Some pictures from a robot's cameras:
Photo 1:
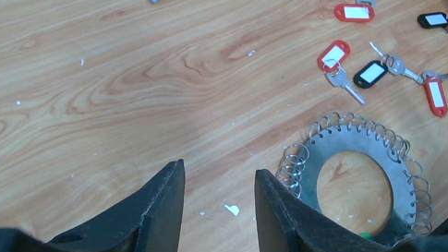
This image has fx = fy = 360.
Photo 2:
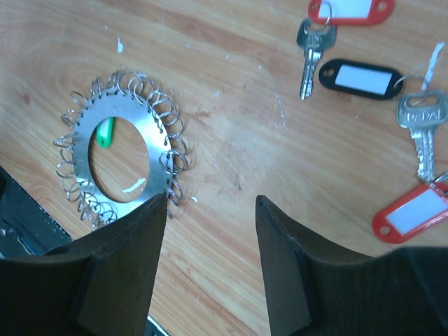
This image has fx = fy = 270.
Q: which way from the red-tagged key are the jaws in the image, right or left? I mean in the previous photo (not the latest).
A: left
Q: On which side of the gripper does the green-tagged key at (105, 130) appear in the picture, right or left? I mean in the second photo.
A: left
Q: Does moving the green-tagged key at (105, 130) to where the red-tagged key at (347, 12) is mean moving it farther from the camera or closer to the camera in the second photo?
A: closer
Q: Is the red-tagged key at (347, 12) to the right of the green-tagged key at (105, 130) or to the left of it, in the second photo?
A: right
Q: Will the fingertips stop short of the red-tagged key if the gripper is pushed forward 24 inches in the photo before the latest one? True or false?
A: false
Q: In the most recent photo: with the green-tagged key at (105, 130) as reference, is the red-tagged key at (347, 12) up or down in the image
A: up
